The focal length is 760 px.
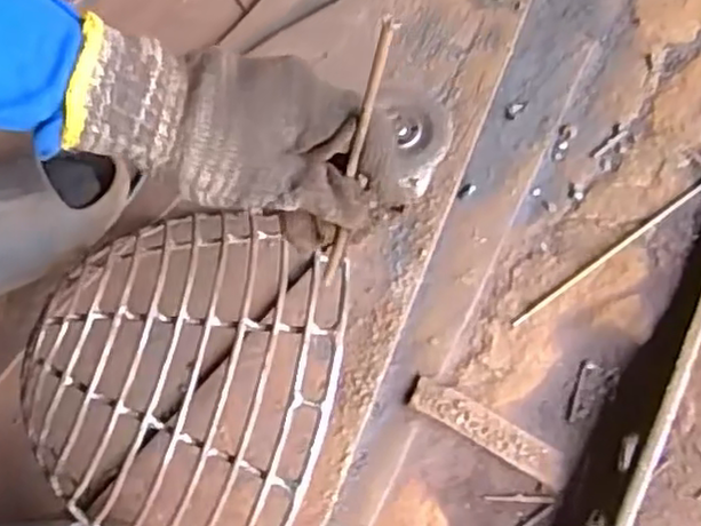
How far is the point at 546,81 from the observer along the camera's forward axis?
66.8cm

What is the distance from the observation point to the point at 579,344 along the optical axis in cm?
60.0

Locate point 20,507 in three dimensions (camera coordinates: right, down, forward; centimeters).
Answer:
(-24.4, 18.0, 55.3)

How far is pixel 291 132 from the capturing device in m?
0.373

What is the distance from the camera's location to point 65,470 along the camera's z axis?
0.488m

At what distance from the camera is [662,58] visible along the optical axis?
683 millimetres

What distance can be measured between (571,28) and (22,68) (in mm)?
516

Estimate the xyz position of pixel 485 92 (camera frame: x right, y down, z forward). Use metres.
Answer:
(0.113, -0.143, 0.639)

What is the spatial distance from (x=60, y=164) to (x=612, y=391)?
0.466 meters

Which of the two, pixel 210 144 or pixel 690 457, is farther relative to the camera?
pixel 690 457

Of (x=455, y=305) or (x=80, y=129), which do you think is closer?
(x=80, y=129)

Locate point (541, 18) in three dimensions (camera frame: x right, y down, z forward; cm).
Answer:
(17.4, -22.2, 69.5)

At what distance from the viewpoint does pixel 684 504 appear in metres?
0.572

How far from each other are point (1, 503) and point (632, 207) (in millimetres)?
545

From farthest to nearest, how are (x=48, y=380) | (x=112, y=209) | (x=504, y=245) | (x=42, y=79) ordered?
(x=504, y=245) → (x=112, y=209) → (x=48, y=380) → (x=42, y=79)

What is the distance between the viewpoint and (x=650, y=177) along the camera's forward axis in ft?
2.098

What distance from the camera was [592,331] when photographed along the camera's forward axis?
60.1 cm

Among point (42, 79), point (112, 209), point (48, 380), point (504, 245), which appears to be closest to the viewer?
point (42, 79)

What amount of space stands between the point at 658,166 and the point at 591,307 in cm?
13.9

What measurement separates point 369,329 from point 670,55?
375 mm

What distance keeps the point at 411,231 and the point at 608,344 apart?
17.9 centimetres

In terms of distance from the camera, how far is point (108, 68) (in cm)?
34.7

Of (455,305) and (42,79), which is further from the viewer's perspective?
(455,305)
